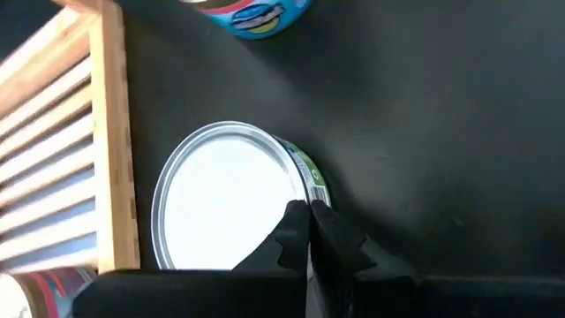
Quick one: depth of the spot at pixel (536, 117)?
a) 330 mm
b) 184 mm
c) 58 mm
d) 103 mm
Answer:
d
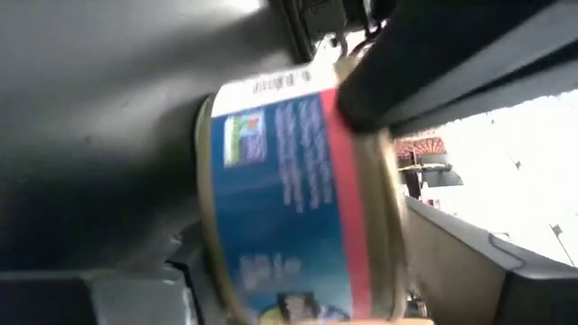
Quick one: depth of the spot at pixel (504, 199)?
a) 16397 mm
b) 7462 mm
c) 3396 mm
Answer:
c
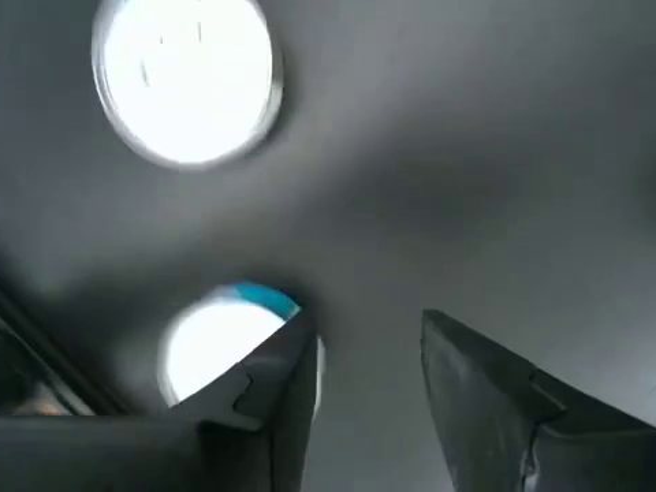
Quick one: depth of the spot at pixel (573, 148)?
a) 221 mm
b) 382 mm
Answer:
a
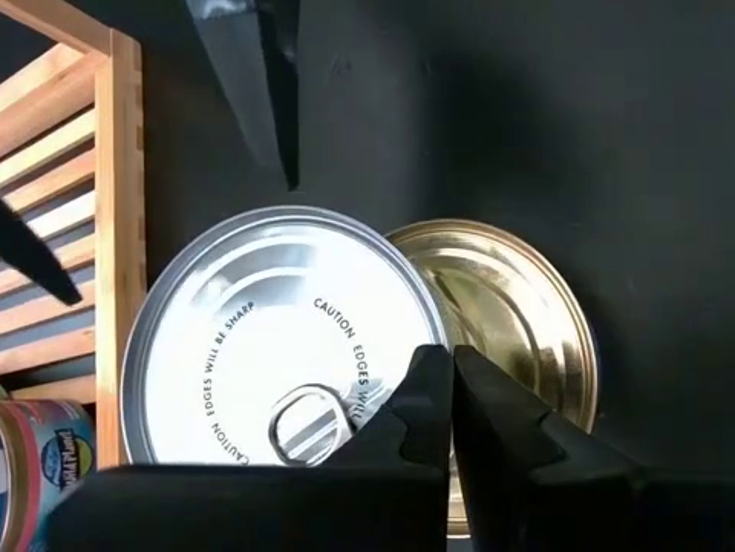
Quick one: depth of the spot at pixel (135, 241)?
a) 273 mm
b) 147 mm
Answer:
a
